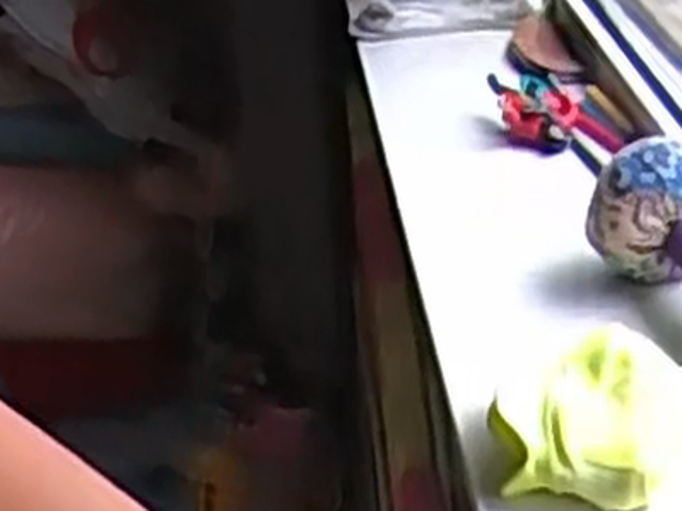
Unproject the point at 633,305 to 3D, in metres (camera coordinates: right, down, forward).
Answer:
(0.176, 0.030, 0.822)

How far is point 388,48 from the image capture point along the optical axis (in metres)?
1.250

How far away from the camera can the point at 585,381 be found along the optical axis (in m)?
0.676

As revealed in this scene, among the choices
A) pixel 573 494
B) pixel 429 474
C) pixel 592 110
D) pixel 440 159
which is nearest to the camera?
pixel 573 494

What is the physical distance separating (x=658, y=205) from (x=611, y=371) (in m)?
0.135

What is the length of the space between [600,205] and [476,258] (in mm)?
644

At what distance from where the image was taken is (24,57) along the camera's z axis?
221.5 centimetres

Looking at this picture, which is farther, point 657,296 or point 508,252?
point 508,252

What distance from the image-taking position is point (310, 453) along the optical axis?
2044 mm

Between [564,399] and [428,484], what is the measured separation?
0.888 m

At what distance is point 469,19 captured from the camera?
1.257 meters

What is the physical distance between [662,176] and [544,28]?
44.3cm

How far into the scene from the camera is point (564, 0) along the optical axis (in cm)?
120.0

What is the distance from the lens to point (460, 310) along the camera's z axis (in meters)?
1.483

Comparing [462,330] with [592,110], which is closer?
[592,110]

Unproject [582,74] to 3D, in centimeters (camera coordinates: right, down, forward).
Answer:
(18.8, -14.1, 107.6)

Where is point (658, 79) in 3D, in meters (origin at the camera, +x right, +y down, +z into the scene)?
(0.244, -0.135, 1.060)

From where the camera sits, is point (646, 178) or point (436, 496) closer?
point (646, 178)

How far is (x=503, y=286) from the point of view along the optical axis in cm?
144.6

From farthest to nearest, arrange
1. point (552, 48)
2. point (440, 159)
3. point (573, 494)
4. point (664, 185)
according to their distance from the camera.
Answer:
point (440, 159) > point (552, 48) > point (664, 185) > point (573, 494)

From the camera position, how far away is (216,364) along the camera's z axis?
2274mm

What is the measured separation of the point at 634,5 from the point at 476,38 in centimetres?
14.4

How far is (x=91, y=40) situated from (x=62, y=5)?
7.2cm
